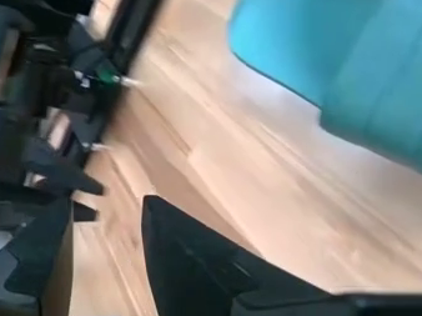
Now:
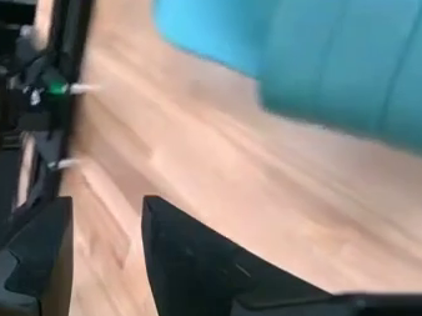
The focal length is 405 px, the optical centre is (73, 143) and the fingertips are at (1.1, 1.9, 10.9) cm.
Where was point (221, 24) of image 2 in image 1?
[291, 50]
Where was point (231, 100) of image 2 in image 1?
[281, 117]
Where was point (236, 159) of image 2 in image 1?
[272, 167]
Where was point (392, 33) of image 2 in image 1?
out of view
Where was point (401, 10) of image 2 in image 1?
out of view
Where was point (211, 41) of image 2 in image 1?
[279, 63]
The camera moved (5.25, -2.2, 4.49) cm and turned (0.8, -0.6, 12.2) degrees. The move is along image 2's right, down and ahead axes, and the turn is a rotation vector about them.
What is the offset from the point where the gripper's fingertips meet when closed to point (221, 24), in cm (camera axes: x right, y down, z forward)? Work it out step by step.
Same point in image 1: (291, 50)
Lens distortion: small
Corrected for the turn = (291, 50) rotated by (-0.8, 0.6, -12.2) degrees = (272, 11)
Parallax in x = 272 - 221 = 51 px
Pixels from centre = 272 - 73 = 199 px
Depth = (focal length * move right - pixels from centre * move ahead) / parallax = (405 * 5.25 - 199 * 4.49) / 51 = (2126.25 - 893.51) / 51 = 1232.74 / 51 = 24.2 cm
Right of the camera = (x - centre x) * depth / focal length = (221 - 73) * 24.2 / 405 = 8.8 cm
Down from the camera = (y - centre y) * depth / focal length = (24 - 143) * 24.2 / 405 = -7.1 cm
From the fingertips = (right, down, depth) - fingertips = (8.8, -7.1, 24.2) - (1.1, 1.9, 10.9) = (7.7, -9.0, 13.3) cm
Is that point where the fingertips would close? no
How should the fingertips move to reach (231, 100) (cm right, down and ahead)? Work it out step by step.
Same point in image 1: (281, 117)
Lens distortion: small
Corrected for the turn = (281, 117) rotated by (-0.8, 0.6, -12.2) degrees = (276, 79)
Parallax in x = 276 - 231 = 45 px
Pixels from centre = 276 - 73 = 203 px
Depth = (focal length * move right - pixels from centre * move ahead) / parallax = (405 * 5.25 - 203 * 4.49) / 45 = (2126.25 - 911.47) / 45 = 1214.78 / 45 = 27.0 cm
Right of the camera = (x - centre x) * depth / focal length = (231 - 73) * 27.0 / 405 = 10.5 cm
Down from the camera = (y - centre y) * depth / focal length = (100 - 143) * 27.0 / 405 = -2.9 cm
From the fingertips = (right, down, depth) - fingertips = (10.5, -2.9, 27.0) - (1.1, 1.9, 10.9) = (9.4, -4.8, 16.1) cm
Is that point where the fingertips would close? no
